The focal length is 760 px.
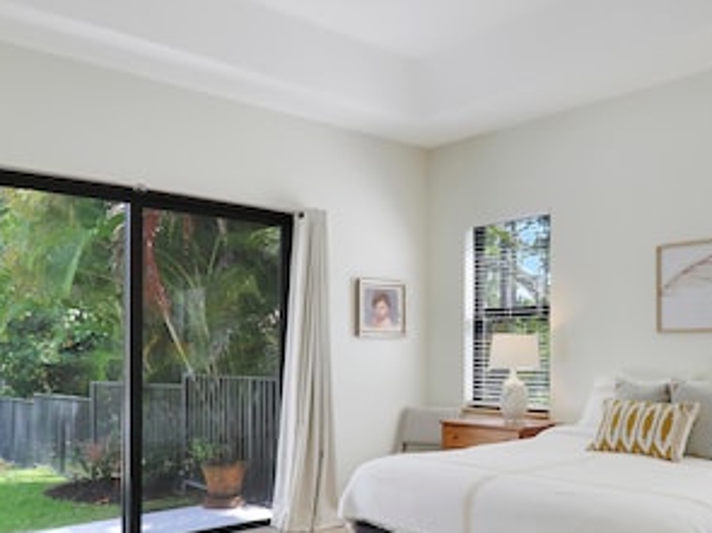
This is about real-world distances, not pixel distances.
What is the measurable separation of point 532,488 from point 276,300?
3.08 metres

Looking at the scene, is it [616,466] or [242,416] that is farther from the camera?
[242,416]

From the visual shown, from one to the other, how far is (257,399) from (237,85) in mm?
2080

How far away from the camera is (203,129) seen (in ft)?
17.5

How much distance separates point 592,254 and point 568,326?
534mm

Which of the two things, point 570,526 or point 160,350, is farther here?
point 160,350

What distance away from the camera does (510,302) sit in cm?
574

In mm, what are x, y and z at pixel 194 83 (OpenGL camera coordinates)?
(-955, 1113, -5176)

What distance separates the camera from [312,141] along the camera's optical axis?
5.82 meters

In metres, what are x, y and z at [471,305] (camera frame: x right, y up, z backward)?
(0.94, -0.31, -6.07)

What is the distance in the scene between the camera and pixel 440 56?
550cm

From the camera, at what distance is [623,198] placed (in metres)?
4.90

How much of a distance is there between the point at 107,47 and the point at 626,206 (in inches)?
126

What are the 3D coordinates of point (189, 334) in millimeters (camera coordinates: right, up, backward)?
(-1049, -462, -5233)

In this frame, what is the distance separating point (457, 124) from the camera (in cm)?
575

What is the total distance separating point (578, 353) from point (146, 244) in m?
2.89

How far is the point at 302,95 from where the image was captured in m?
5.27

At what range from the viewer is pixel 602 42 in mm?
4387

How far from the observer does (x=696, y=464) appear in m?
3.35

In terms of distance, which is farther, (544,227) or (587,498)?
(544,227)

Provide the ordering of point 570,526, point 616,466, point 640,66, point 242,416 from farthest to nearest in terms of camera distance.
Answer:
1. point 242,416
2. point 640,66
3. point 616,466
4. point 570,526

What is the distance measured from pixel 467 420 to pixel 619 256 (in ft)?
5.07

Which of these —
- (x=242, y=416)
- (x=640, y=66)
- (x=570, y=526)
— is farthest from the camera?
(x=242, y=416)
